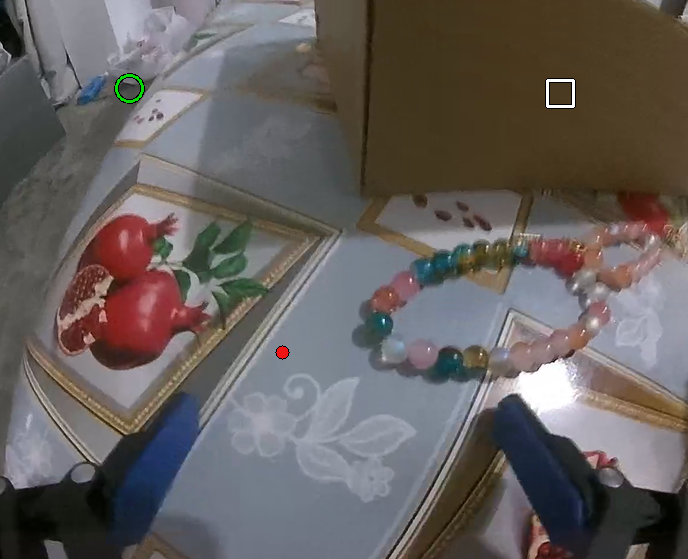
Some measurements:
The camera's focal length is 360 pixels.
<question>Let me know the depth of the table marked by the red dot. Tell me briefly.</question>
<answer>122 mm from the camera.</answer>
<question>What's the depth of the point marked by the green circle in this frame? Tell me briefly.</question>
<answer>Around 1152 mm.</answer>
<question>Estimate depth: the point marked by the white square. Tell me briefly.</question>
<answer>It's roughly 111 mm from the lens.</answer>
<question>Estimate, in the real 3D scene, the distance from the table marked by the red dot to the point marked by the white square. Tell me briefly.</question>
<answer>Somewhere around 145 mm.</answer>
